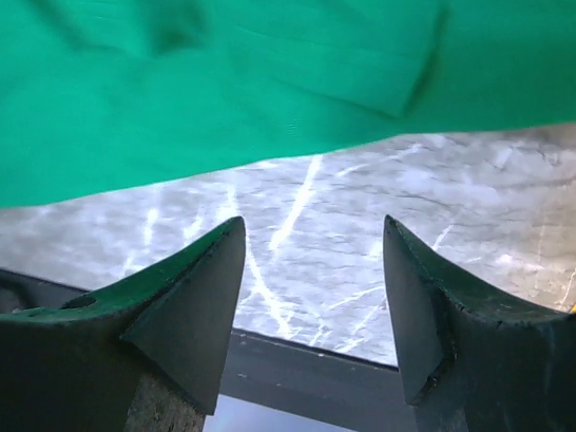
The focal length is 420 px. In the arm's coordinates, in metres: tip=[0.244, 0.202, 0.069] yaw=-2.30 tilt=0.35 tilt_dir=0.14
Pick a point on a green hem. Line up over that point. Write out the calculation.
Green hem: at (245, 31)
Going straight down, the gripper lands at: (348, 147)
Gap right in the image ≈ -0.043 m
Gap up in the image ≈ 0.051 m
Image right, in the arm's axes = (cos(yaw), sin(yaw)) = (cos(-2.30), sin(-2.30)) = (-0.666, -0.746)
Image up, in the arm's axes = (-sin(yaw), cos(yaw)) = (0.746, -0.666)
Move = gap right * image right + gap up * image up = -0.043 * (-0.666, -0.746) + 0.051 * (0.746, -0.666) = (0.067, -0.002) m
Target = tip + move = (0.244, 0.202) + (0.067, -0.002) = (0.311, 0.200) m
Length of the move = sqrt(0.067^2 + (-0.002)^2) = 0.067 m
Lined up before moving (within 0.02 m)? 0.067 >= 0.02, so no
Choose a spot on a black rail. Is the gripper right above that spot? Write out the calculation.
Black rail: at (319, 369)
Going straight down, the gripper lands at: (348, 147)
Gap right in the image ≈ -0.021 m
Gap up in the image ≈ -0.217 m
Image right, in the arm's axes = (cos(yaw), sin(yaw)) = (cos(-2.30), sin(-2.30)) = (-0.666, -0.746)
Image up, in the arm's axes = (-sin(yaw), cos(yaw)) = (0.746, -0.666)
Move = gap right * image right + gap up * image up = -0.021 * (-0.666, -0.746) + (-0.217) * (0.746, -0.666) = (-0.148, 0.160) m
Target = tip + move = (0.244, 0.202) + (-0.148, 0.160) = (0.096, 0.362) m
Length of the move = sqrt((-0.148)^2 + 0.160^2) = 0.218 m
Lined up (within 0.02 m)? 0.218 >= 0.02, so no
